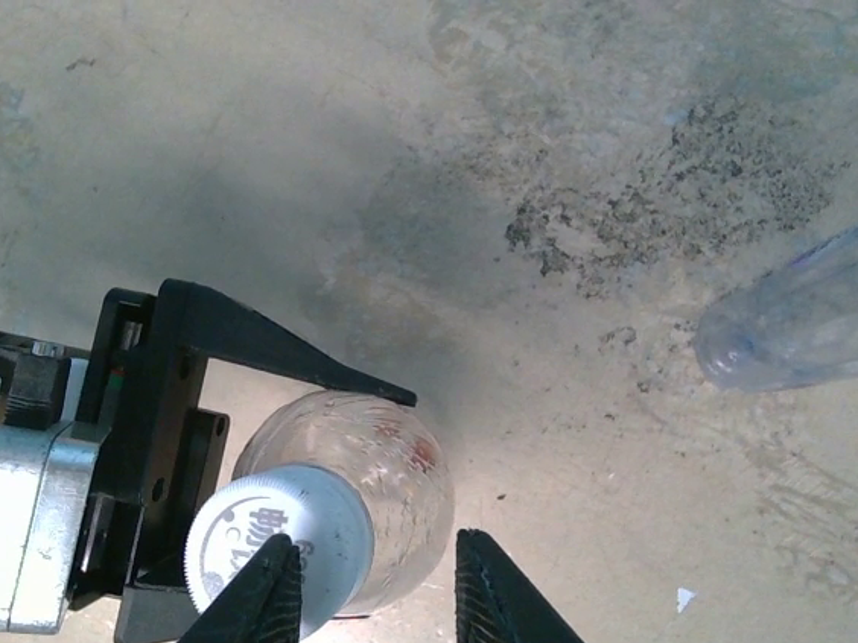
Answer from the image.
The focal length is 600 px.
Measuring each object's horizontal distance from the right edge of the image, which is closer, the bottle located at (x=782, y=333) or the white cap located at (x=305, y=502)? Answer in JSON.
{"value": "the bottle"}

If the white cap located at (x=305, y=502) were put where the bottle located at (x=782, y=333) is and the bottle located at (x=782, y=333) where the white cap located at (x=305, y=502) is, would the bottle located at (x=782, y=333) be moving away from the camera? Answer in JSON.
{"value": "no"}

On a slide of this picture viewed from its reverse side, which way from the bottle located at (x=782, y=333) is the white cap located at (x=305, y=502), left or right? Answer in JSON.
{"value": "right"}

